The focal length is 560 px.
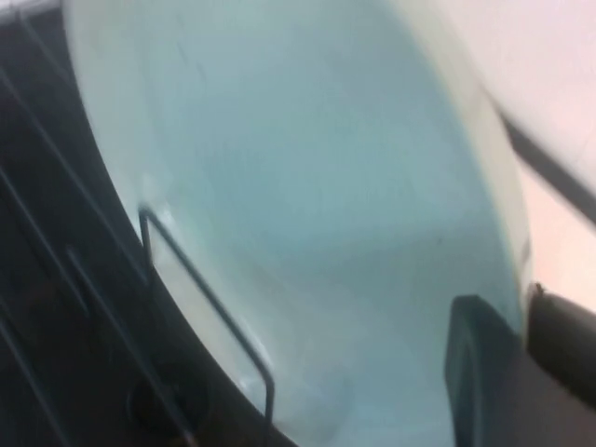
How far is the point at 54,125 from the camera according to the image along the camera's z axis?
1.150 feet

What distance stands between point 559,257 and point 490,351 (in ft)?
0.994

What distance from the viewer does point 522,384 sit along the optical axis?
8.1 cm

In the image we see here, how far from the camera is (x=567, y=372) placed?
0.102m

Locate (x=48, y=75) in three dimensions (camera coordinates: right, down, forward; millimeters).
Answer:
(-158, -101, 371)

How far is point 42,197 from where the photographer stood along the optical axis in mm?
322

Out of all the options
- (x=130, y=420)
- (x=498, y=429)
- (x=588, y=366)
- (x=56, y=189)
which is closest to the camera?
(x=498, y=429)

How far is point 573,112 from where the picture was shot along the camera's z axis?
37.4 cm

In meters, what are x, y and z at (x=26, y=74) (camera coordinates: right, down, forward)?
(-0.172, -0.102, 0.371)

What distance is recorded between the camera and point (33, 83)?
36.7 centimetres

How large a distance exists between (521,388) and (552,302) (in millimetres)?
37

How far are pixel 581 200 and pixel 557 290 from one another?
0.081 metres

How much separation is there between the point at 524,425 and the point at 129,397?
0.752 ft

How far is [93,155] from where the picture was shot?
0.342 m

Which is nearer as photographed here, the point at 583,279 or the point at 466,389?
the point at 466,389

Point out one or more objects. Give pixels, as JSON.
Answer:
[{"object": "plate", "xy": [307, 186]}]

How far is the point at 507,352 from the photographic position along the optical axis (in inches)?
3.56

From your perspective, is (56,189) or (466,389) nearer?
(466,389)
